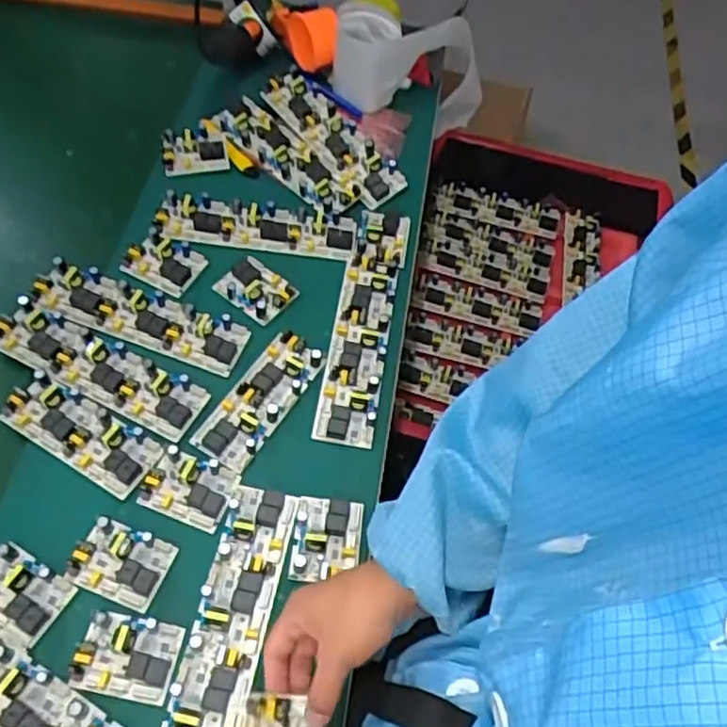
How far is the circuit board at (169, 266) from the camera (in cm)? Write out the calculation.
Edges: (129, 246), (196, 279)
Physical size ~ 8.7 cm
Apparent size = sqrt((196 - 129)**2 + (279 - 246)**2) = 75 px
Focal length ~ 690 px
Depth = focal length * physical size / apparent size = 690 * 8.7 / 75 = 80.0 cm
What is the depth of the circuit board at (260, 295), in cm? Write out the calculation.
Edges: (228, 270), (283, 310)
Physical size ~ 7.8 cm
Apparent size = sqrt((283 - 228)**2 + (310 - 270)**2) = 68 px
Depth = focal length * physical size / apparent size = 690 * 7.8 / 68 = 79.1 cm
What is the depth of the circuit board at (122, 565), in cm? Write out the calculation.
Edges: (76, 544), (162, 582)
Physical size ~ 8.5 cm
Apparent size = sqrt((162 - 76)**2 + (582 - 544)**2) = 94 px
Depth = focal length * physical size / apparent size = 690 * 8.5 / 94 = 62.4 cm
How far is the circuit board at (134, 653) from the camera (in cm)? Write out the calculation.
Edges: (77, 644), (174, 667)
Physical size ~ 8.3 cm
Apparent size = sqrt((174 - 77)**2 + (667 - 644)**2) = 100 px
Depth = focal length * physical size / apparent size = 690 * 8.3 / 100 = 57.3 cm
